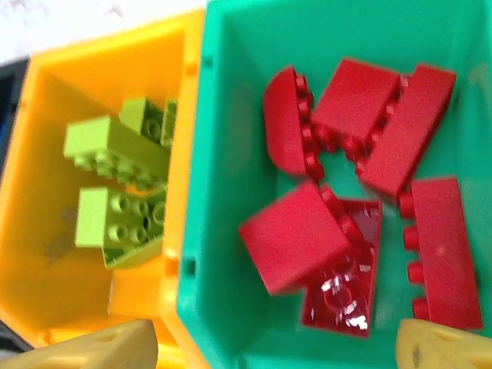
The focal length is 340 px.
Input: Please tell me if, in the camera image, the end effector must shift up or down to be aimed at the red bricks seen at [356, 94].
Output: up
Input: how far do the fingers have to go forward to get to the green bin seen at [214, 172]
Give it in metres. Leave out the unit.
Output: 0.060
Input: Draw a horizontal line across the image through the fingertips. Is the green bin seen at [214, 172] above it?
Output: yes
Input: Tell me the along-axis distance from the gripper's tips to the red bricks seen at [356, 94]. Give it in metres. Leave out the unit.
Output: 0.107
